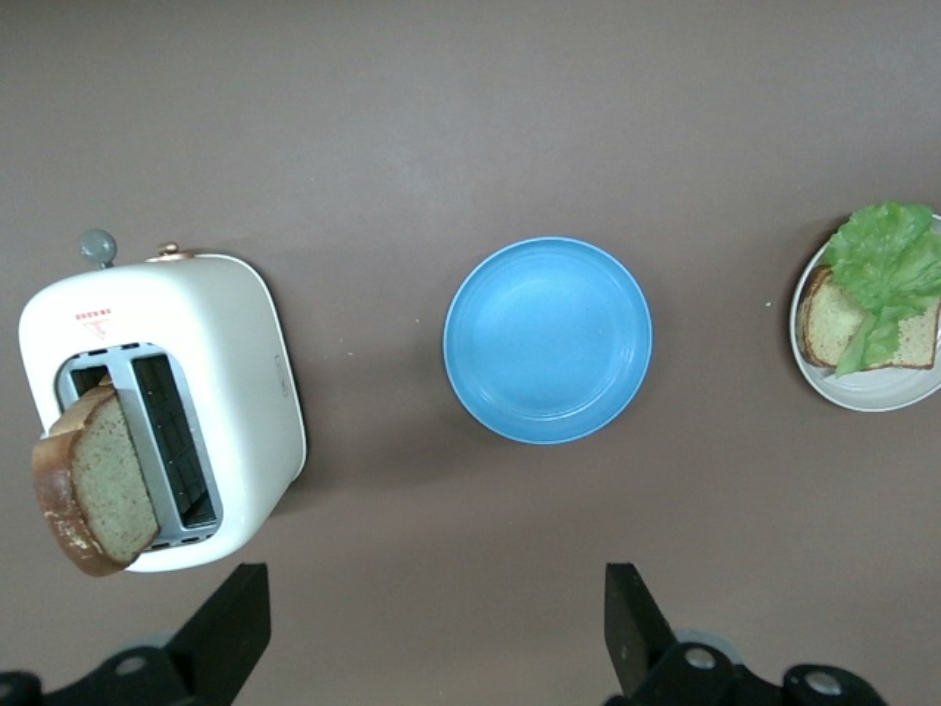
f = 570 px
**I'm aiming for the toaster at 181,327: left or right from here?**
Left

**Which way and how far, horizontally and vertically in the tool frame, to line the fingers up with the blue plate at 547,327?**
Right: 8 cm, then up: 6 cm

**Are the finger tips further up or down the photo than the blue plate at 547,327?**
Down

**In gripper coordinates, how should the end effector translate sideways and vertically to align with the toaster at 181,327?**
Left: 19 cm, then up: 6 cm

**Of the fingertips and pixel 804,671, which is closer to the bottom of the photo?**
Pixel 804,671

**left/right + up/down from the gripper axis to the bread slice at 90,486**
Left: 22 cm, then down: 3 cm

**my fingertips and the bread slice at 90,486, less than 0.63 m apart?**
Yes

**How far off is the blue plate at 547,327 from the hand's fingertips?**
41 cm

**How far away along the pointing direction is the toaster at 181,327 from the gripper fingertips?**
22 cm

